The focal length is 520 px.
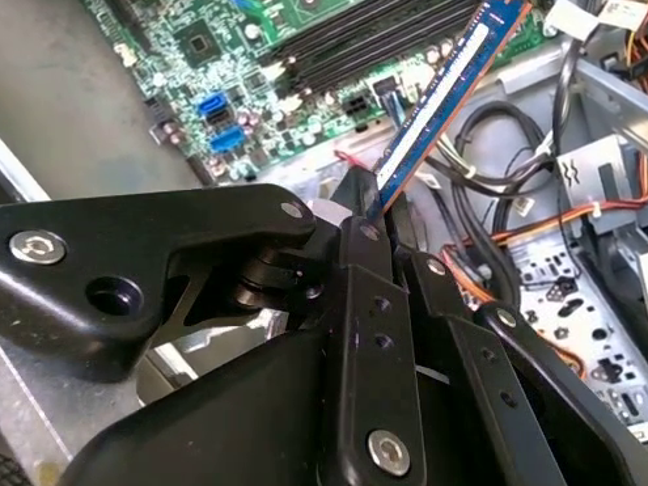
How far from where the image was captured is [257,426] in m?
0.068

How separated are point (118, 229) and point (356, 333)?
40mm

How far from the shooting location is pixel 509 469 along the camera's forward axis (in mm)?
69

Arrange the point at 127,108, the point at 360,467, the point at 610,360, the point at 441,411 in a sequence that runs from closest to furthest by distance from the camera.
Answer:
the point at 360,467, the point at 441,411, the point at 610,360, the point at 127,108

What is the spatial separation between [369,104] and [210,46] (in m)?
0.102

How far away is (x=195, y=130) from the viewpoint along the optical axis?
0.334 meters

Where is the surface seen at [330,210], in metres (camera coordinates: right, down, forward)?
(0.002, -0.008, 0.131)

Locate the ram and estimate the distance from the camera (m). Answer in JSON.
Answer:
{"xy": [448, 92], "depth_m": 0.137}

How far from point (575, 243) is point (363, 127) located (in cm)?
17.3

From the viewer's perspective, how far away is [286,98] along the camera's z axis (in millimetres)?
304

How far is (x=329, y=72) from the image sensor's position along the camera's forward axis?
30.5 centimetres

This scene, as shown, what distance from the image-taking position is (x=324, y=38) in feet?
0.967

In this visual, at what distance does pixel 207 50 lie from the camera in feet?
1.008

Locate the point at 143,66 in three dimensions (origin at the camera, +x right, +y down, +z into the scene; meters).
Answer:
(-0.110, -0.108, 0.315)

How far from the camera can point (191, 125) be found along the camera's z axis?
1.091ft

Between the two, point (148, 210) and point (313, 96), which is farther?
point (313, 96)

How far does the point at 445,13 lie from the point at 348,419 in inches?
10.72

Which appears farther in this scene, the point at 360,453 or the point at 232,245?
the point at 232,245
